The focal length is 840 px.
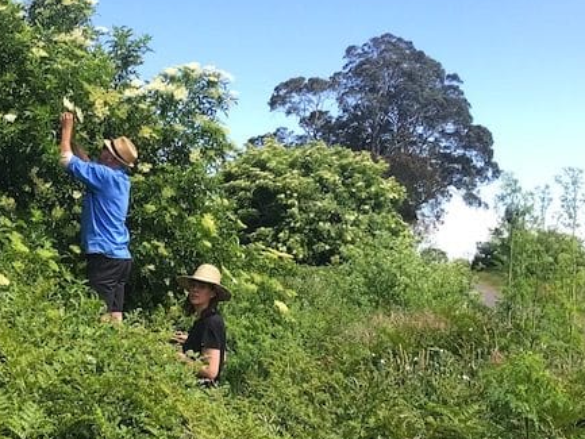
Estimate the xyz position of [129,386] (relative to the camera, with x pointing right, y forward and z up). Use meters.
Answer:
(-0.71, 3.57, -0.73)

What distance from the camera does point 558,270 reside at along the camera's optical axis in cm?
860

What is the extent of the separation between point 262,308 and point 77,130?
256 centimetres

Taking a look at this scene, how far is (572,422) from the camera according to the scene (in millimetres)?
4980

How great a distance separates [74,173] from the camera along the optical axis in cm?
584

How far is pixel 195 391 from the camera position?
4349 millimetres

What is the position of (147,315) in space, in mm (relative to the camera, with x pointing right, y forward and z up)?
(-1235, 7060, -820)

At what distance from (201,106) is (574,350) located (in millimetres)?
4088

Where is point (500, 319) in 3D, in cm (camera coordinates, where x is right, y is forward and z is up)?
(186, 815, -92)

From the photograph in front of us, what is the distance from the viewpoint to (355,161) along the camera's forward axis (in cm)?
1839

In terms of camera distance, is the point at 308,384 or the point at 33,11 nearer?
the point at 308,384

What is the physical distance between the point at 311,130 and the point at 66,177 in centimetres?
3945

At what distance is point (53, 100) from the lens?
6655 millimetres

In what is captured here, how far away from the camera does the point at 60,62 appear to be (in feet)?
22.4

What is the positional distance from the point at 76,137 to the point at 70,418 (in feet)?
13.8

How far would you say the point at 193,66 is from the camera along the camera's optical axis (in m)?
8.63

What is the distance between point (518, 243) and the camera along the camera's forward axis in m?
9.17

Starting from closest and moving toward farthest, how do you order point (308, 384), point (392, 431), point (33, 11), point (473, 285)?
point (392, 431) → point (308, 384) → point (33, 11) → point (473, 285)

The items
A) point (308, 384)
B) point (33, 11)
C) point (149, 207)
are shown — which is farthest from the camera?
point (33, 11)

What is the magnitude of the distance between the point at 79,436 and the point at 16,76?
13.7 feet

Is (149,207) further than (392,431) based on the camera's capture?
Yes

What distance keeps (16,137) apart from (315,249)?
402 inches

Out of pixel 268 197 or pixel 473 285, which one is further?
pixel 268 197
